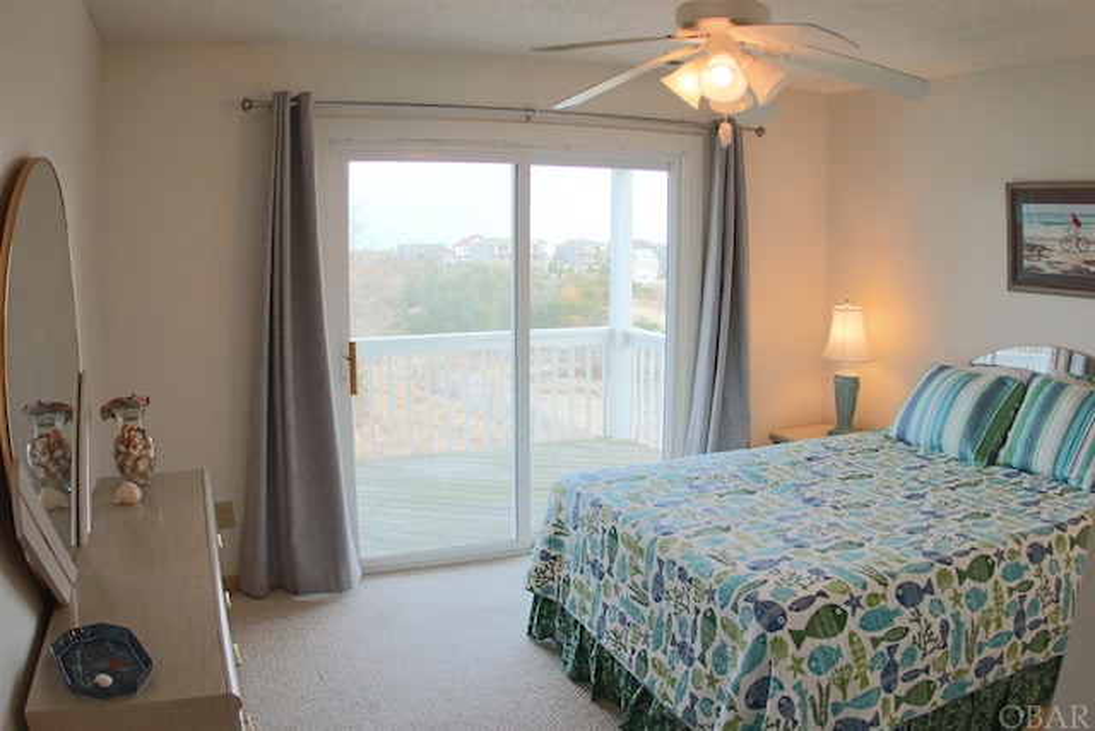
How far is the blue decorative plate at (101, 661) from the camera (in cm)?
166.4
